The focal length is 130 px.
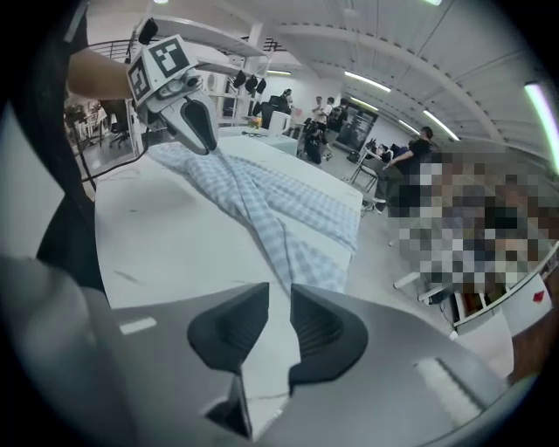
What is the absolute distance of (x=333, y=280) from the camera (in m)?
0.191

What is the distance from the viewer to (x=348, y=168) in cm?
371.5

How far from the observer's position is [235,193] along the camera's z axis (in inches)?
10.63

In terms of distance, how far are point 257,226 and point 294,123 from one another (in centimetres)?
321.5

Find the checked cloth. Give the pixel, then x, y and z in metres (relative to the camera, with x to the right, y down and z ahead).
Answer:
(297, 253), at (0.024, 0.057, 0.212)

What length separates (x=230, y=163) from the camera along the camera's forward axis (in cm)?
32.6

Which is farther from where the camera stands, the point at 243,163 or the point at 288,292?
the point at 243,163

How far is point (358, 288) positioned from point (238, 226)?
49.31 inches

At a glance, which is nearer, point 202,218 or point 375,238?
point 202,218

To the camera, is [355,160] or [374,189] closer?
[374,189]

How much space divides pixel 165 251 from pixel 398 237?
2.201 metres

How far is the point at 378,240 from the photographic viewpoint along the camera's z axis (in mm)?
1580

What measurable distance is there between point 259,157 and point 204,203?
32.4 cm

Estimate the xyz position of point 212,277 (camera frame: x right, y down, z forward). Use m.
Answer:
(-0.092, 0.076, 0.151)

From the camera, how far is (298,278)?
182mm

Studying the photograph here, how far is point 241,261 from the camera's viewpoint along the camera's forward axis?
179 mm

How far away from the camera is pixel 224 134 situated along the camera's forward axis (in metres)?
1.069

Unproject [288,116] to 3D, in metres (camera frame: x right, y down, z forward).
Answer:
(0.050, -0.942, 1.028)
